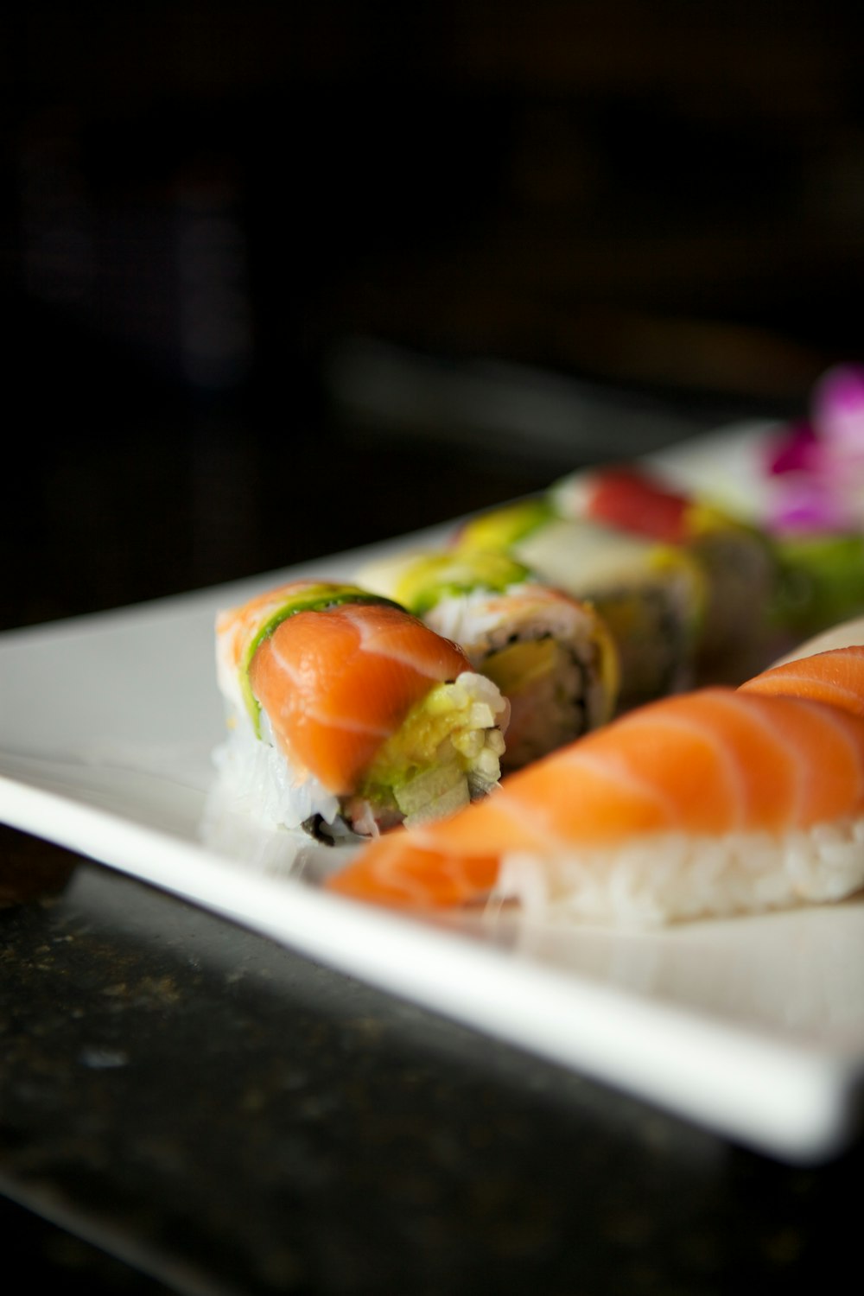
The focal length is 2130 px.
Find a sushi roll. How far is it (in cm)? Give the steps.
Location: (350, 713)
Opposite edges: (218, 661), (498, 772)
Size in the image = sqrt((498 - 218)^2 + (772 - 661)^2) = 301 px
Real size ≈ 4.6 cm
Distance from the camera = focal length * real size / size in the image = 2130 * 4.6 / 301 = 32.6 cm
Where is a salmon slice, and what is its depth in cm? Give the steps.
Location: (347, 684)
Opposite edges: (272, 726), (433, 632)
Size in the image = sqrt((433 - 272)^2 + (726 - 632)^2) = 186 px
Real size ≈ 2.8 cm
Distance from the camera = focal length * real size / size in the image = 2130 * 2.8 / 186 = 32.1 cm
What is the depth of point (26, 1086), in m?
0.282
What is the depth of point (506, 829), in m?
0.303
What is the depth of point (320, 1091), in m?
0.279
